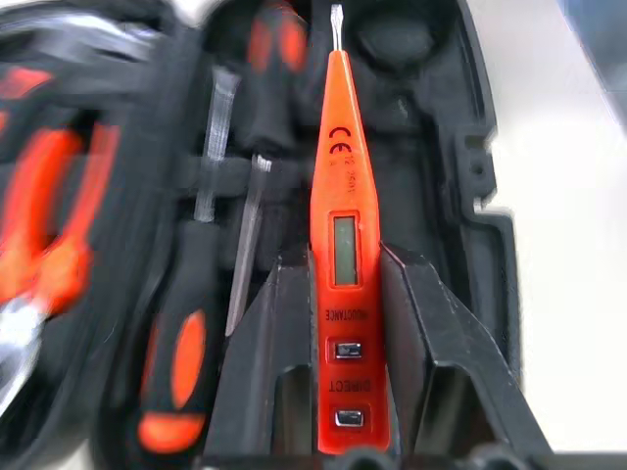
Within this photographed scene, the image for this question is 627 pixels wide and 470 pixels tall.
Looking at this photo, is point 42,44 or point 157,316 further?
point 42,44

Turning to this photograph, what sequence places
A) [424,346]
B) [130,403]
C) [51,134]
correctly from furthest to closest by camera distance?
[51,134] > [130,403] > [424,346]

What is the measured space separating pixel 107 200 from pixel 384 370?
5.22 inches

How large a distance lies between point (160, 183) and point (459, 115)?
0.422 ft

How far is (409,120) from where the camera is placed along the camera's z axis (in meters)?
0.171

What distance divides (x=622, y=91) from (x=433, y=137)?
103 mm

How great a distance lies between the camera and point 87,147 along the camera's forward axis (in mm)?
184

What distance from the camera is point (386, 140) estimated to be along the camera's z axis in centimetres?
17.1

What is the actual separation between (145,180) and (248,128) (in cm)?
4.8

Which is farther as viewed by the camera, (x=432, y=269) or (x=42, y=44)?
(x=42, y=44)

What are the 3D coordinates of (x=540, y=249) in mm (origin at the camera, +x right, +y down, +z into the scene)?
(93, 5, 156)

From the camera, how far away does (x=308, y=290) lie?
0.073m

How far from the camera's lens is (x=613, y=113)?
0.591ft

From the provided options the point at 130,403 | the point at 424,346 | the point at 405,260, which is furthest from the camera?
the point at 130,403

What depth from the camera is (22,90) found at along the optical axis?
19.3 cm

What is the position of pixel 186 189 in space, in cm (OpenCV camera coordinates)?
(-5.1, -1.9, 15.8)

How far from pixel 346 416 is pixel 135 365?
3.41 inches

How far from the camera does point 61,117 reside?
0.604 ft

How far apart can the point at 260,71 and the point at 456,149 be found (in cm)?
9.7

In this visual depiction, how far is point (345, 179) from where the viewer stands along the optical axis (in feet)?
0.316

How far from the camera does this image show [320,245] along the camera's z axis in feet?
0.303

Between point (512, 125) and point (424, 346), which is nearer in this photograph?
point (424, 346)

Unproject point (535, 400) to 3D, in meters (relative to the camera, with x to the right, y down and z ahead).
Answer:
(0.078, 0.058, 0.134)
